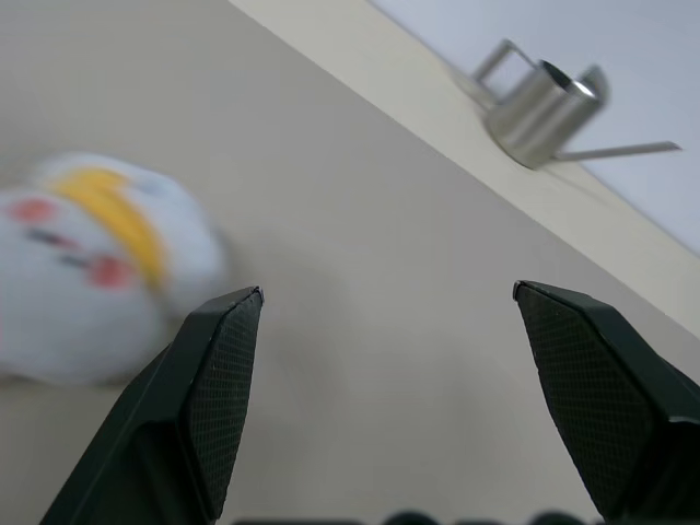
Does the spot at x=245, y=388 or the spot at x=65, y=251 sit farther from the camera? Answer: The more distant is the spot at x=65, y=251.
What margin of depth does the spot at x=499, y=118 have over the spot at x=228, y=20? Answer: I'd say 0.14 metres.
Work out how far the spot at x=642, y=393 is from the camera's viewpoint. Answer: The camera is 0.06 metres from the spot at x=642, y=393.
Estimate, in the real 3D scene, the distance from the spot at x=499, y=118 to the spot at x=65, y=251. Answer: 0.43 metres
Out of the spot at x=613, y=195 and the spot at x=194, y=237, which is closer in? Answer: The spot at x=194, y=237, I think.
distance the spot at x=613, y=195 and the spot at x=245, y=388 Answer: ~0.61 metres
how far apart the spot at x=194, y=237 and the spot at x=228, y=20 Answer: Around 0.22 metres.
